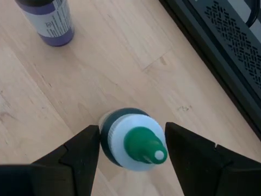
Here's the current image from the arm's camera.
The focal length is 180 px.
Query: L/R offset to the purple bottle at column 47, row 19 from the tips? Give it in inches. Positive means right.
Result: -2.4
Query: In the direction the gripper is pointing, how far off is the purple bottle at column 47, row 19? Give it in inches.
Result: 1.6
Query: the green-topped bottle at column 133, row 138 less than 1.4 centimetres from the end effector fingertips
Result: No
